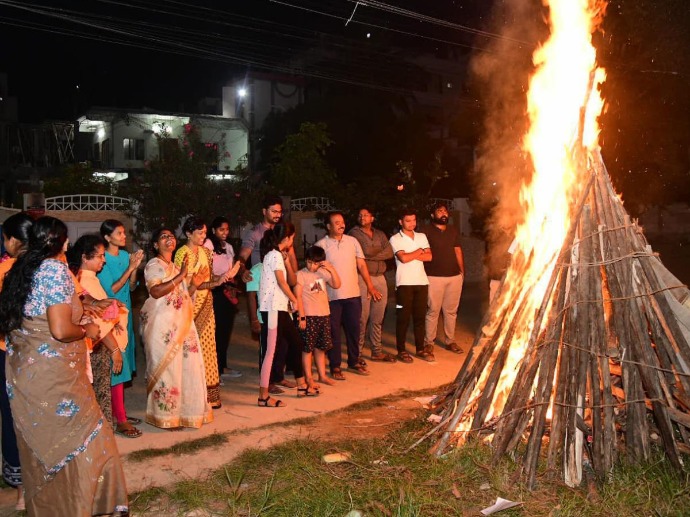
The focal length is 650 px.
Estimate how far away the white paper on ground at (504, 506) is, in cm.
394.3
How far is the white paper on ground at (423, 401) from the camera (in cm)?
656.2
